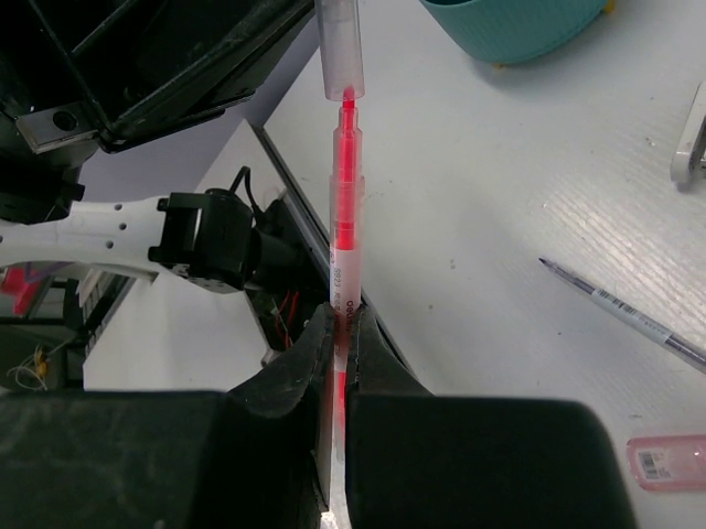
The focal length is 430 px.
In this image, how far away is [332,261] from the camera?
0.132m

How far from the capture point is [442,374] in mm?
340

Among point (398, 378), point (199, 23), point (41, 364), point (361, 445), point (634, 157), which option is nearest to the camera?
point (361, 445)

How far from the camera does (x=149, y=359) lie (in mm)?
671

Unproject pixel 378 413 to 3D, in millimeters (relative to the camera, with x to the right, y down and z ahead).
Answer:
(1, 12, 33)

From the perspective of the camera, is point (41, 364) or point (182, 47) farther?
point (41, 364)

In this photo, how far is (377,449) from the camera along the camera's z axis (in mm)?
31

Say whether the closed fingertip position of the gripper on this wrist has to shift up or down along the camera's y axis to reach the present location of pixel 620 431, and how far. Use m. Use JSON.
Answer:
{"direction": "down", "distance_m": 0.082}

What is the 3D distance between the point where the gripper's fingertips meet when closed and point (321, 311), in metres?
0.016

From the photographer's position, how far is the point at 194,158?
0.670 m

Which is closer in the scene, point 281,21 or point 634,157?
point 281,21

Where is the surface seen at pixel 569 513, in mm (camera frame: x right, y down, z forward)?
(14, 17, 28)

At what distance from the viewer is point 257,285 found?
446mm

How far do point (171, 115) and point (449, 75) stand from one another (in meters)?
0.347

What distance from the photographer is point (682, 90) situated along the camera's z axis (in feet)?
0.915

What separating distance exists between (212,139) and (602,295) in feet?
1.918

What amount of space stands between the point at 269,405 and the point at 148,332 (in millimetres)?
718

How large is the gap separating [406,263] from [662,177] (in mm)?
200

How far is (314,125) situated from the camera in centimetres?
54.2

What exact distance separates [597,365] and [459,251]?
133 millimetres

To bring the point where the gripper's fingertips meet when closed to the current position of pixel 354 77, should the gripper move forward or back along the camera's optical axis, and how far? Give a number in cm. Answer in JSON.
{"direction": "back", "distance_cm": 3.4}

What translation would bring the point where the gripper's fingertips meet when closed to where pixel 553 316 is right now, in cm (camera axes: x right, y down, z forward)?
(13.7, 1.9, 14.7)

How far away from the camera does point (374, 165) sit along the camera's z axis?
451mm

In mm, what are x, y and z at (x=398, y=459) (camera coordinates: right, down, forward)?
(3, 14, 30)

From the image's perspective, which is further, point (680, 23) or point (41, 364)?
point (41, 364)

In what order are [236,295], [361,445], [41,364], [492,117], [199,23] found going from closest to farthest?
[361,445]
[199,23]
[492,117]
[236,295]
[41,364]

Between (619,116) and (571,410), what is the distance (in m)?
0.334
